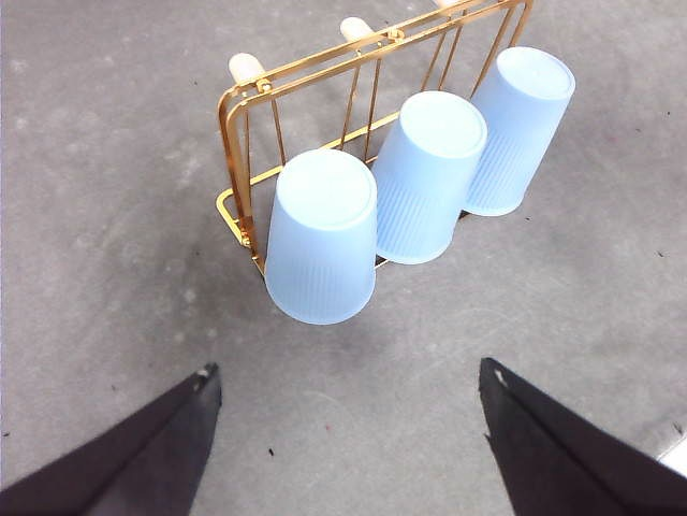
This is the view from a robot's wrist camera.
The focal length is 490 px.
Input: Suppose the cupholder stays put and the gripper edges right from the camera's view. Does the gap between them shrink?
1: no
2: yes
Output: 1
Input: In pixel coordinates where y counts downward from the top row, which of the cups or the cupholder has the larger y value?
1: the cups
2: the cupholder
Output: 1
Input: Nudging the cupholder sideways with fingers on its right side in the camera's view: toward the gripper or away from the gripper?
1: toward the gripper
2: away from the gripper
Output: 2
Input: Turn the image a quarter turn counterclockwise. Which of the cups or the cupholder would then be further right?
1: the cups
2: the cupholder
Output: 1
